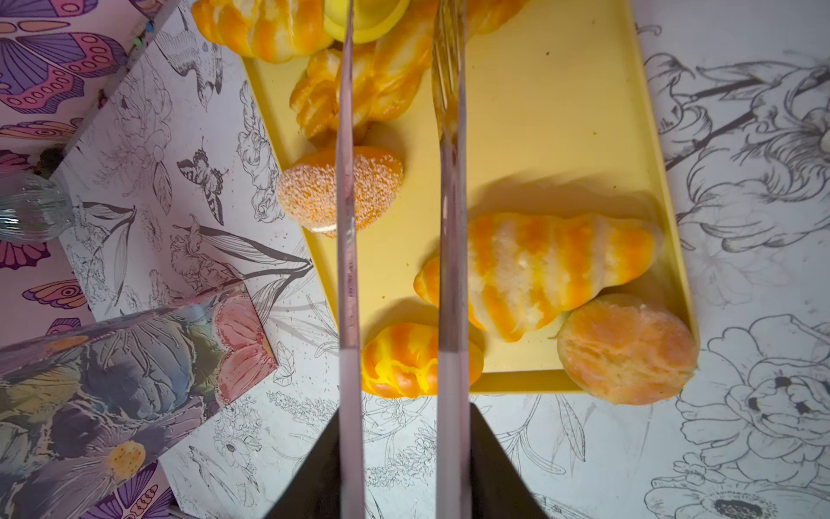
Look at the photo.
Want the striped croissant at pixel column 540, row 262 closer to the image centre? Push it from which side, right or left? right
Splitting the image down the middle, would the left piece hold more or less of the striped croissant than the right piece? less
